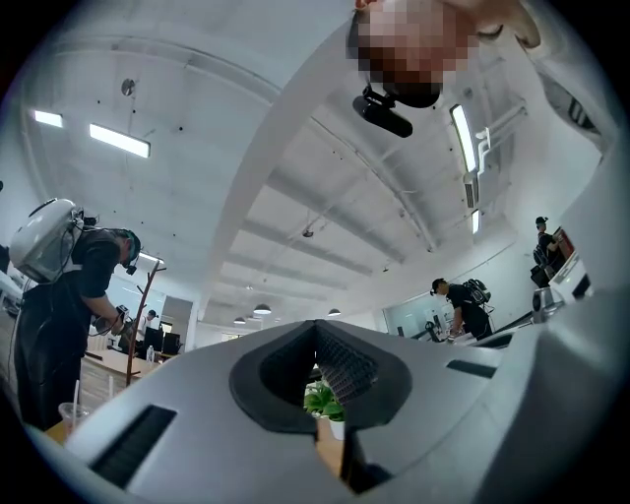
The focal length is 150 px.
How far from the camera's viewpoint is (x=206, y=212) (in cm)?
282.0

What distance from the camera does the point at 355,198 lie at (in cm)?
285.3

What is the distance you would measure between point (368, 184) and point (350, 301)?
17.813 ft

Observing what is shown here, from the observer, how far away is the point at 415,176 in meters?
2.307

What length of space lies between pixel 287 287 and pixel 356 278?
9.812 feet

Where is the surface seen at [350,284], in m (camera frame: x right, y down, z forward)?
(1.728, 1.647, 6.800)

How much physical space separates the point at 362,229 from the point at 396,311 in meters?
4.223

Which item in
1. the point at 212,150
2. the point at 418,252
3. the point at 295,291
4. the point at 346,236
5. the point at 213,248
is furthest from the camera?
the point at 295,291

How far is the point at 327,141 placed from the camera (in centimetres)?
175.9

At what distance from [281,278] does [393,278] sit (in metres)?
4.369

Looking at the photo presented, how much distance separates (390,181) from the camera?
2365 mm

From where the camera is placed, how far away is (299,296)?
20.754ft

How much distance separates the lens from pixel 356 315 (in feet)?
20.654

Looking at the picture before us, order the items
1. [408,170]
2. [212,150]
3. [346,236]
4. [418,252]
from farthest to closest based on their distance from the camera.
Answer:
[418,252]
[346,236]
[408,170]
[212,150]

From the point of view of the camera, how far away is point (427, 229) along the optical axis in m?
3.619

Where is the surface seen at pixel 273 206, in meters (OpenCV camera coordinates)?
(-0.866, -0.928, 2.992)

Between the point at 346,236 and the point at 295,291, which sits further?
the point at 295,291

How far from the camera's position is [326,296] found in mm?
7347

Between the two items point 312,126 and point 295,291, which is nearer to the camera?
point 312,126

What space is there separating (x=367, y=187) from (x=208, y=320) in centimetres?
736.2

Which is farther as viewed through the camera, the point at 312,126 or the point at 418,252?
the point at 418,252

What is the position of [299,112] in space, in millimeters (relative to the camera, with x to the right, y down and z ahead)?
(-78, -737, 623)

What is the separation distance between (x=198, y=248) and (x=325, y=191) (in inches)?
153.39
